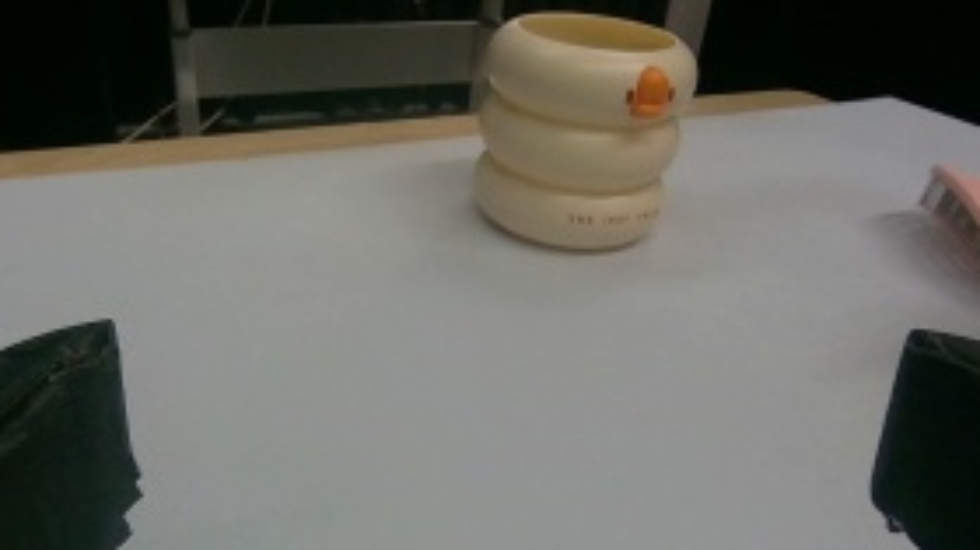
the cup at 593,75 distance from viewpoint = 0.339 m
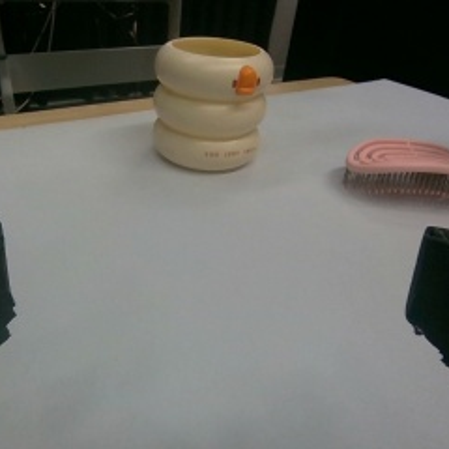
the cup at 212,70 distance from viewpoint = 0.317 m
